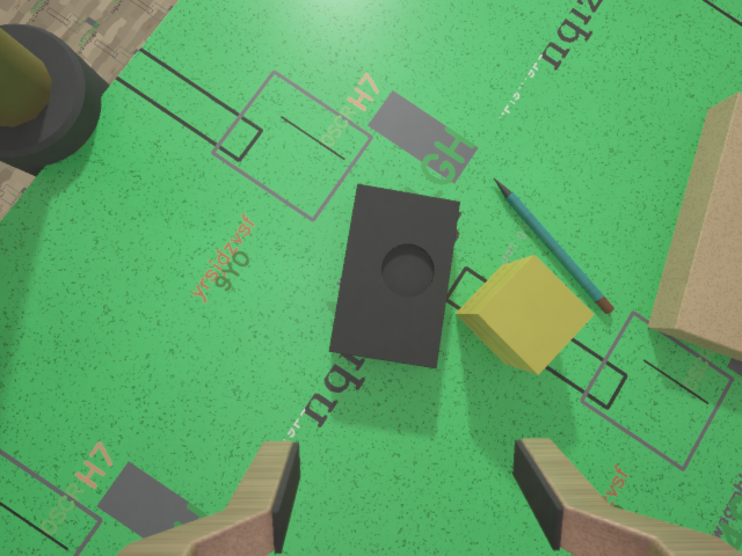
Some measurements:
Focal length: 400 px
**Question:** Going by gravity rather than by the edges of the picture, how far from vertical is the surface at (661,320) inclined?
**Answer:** 0 deg

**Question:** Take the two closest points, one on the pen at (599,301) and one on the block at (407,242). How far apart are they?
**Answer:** 3.9 cm

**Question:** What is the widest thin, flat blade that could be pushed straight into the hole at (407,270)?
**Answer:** 3.3 cm

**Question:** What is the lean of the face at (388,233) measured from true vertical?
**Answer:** 90 deg

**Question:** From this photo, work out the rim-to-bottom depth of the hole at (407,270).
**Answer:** 0.4 cm

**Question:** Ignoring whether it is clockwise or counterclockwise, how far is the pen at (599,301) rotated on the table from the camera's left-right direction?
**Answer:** 50 deg

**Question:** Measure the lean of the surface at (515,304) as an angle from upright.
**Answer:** 90 deg

